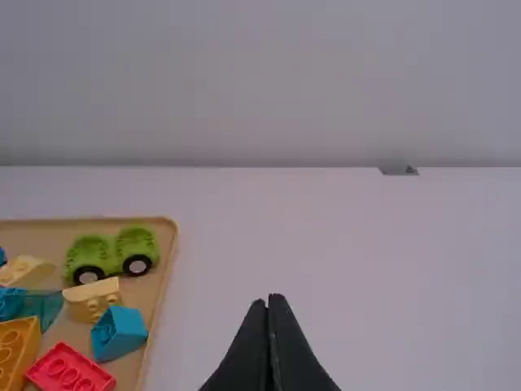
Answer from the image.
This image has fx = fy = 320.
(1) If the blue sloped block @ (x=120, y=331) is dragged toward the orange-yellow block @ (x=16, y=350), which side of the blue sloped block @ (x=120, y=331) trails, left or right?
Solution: right
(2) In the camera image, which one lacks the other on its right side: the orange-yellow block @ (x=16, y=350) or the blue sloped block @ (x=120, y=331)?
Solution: the blue sloped block
